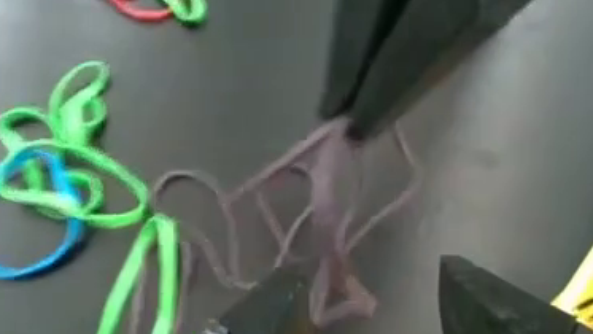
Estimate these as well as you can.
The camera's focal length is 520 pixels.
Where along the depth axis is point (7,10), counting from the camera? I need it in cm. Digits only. 30.9
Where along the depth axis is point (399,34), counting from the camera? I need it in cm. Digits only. 9.2
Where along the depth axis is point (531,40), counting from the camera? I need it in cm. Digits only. 30.1
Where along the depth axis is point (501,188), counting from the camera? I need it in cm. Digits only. 25.8
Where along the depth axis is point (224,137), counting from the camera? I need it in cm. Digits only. 27.1
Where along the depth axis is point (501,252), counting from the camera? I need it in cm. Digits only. 24.3
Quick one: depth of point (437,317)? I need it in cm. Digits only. 23.0
